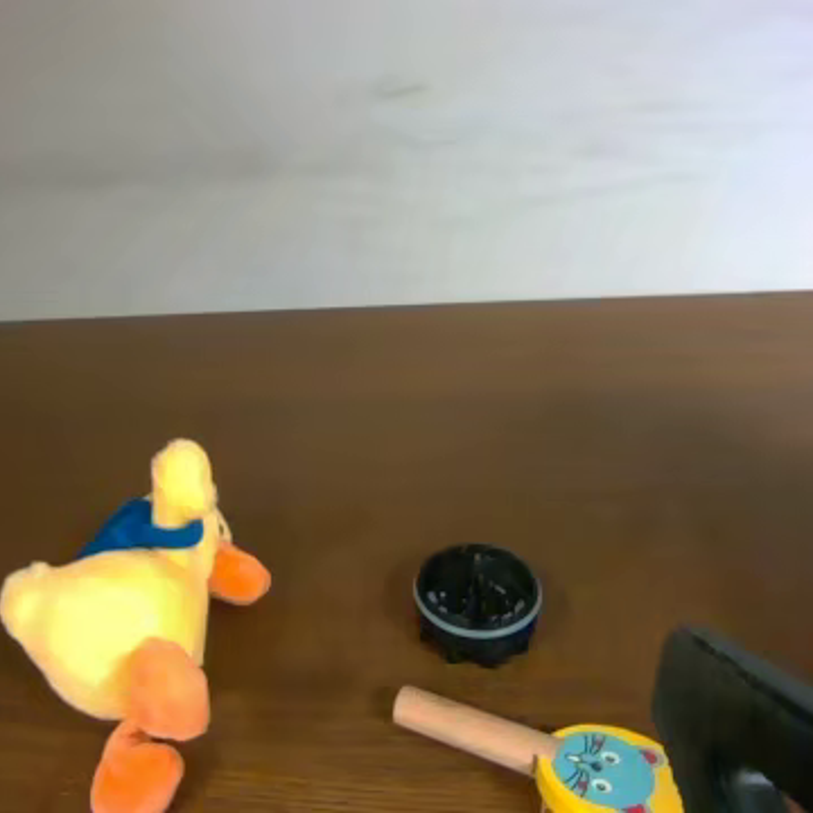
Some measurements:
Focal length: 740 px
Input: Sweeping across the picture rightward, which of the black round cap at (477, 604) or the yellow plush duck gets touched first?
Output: The yellow plush duck
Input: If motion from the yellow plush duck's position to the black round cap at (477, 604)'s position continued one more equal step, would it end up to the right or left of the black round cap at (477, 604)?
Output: Right
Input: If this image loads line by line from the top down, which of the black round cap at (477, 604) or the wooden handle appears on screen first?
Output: The black round cap
